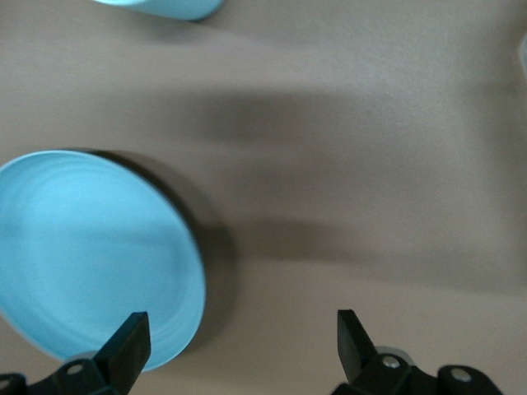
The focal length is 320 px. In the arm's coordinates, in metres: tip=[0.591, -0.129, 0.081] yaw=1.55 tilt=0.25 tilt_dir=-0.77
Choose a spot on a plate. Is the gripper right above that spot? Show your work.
Plate: at (97, 248)
Going straight down, the gripper lands at: (269, 242)
Offset right in the picture ≈ -0.150 m
Offset up in the picture ≈ -0.014 m
Picture right, in the arm's axes = (cos(yaw), sin(yaw)) = (cos(1.55), sin(1.55)) = (0.021, 1.000)
Picture up, in the arm's axes = (-sin(yaw), cos(yaw)) = (-1.000, 0.021)
Move = offset right × picture right + offset up × picture up = -0.150 × (0.021, 1.000) + (-0.014) × (-1.000, 0.021) = (0.011, -0.150) m
New position = tip + move = (0.591, -0.129) + (0.011, -0.150) = (0.602, -0.279) m
Distance to move = √(0.011² + (-0.150)²) = 0.150 m
Lined up (within 0.02 m)? 0.150 ≥ 0.02, so no
